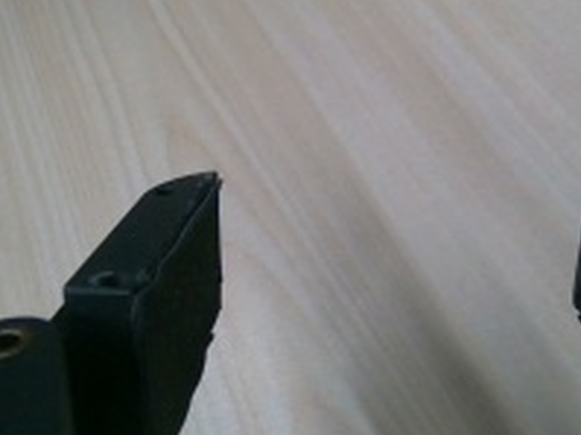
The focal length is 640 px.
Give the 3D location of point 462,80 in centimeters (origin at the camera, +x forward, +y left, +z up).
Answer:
(15.7, -4.4, 3.5)

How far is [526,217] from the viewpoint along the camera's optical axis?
0.138m

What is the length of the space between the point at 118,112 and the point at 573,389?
14.0 centimetres

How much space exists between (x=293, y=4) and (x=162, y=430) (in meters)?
0.141

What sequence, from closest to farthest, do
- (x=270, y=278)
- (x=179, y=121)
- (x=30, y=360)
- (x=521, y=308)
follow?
1. (x=30, y=360)
2. (x=521, y=308)
3. (x=270, y=278)
4. (x=179, y=121)

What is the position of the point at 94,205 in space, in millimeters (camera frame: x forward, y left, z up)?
(177, 53, 3)

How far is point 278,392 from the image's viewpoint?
0.140m

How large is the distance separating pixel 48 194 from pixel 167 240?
0.381ft

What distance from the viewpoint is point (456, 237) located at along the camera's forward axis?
5.55 inches

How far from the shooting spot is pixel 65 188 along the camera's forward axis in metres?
0.183

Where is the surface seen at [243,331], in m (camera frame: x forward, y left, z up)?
(0.149, 0.010, -0.026)

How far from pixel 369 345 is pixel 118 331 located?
0.256 ft

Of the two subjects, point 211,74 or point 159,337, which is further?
point 211,74

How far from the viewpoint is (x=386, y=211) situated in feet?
0.489

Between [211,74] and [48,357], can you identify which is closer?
[48,357]

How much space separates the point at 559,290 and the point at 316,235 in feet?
0.183

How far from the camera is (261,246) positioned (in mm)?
156

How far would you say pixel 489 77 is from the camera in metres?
0.155

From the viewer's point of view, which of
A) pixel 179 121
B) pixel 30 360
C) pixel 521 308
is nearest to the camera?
pixel 30 360

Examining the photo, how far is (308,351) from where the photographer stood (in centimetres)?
14.2

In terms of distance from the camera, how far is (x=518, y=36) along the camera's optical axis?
0.157m

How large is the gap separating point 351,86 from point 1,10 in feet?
0.452

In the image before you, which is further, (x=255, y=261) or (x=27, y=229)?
(x=27, y=229)
